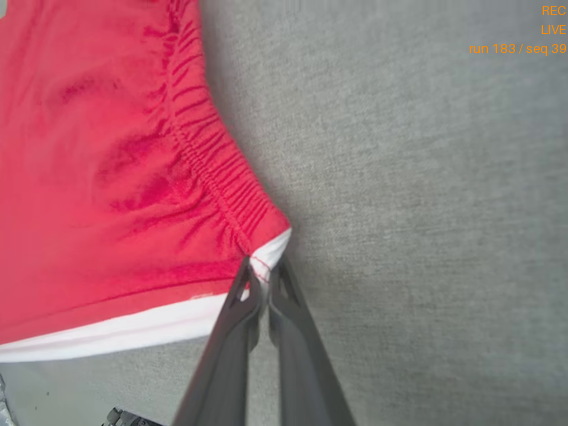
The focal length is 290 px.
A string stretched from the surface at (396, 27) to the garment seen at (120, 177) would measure 0.13 m.
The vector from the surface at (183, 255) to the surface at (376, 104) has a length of 0.09 m.
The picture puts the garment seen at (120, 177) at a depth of 0.14 m.
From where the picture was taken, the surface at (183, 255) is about 0.12 m away.
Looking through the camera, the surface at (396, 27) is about 0.09 m away.
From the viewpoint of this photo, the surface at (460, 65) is 0.08 m away.
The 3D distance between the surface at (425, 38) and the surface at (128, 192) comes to 0.13 m.
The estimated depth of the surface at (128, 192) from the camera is 0.13 m.
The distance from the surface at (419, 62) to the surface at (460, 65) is 0.01 m.
